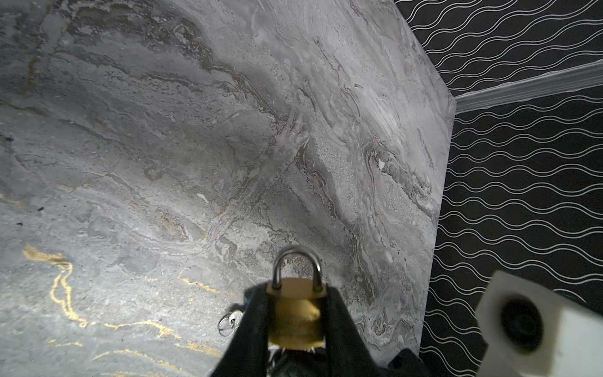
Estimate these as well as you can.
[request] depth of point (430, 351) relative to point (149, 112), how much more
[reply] 36.4cm
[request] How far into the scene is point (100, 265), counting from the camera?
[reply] 18.7cm
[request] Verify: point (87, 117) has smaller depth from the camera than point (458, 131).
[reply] yep
